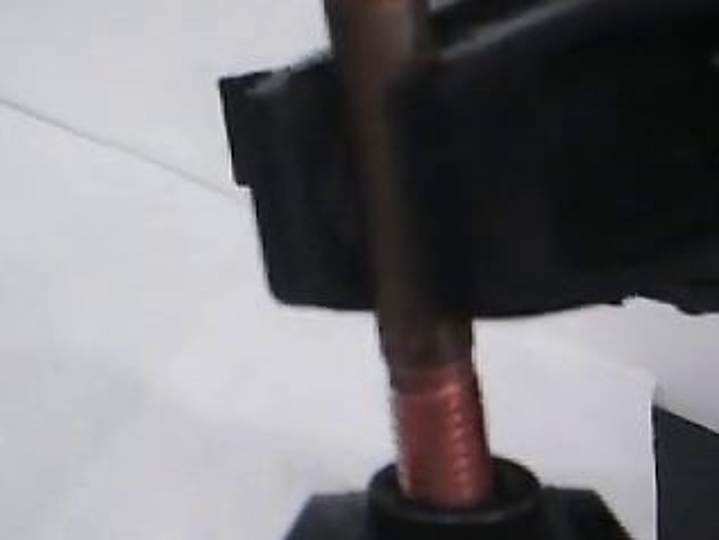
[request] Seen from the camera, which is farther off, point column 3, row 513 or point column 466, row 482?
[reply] Point column 3, row 513.
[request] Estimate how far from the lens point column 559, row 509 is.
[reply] 0.107m.
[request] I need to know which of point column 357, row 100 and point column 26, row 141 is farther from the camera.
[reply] Point column 26, row 141.
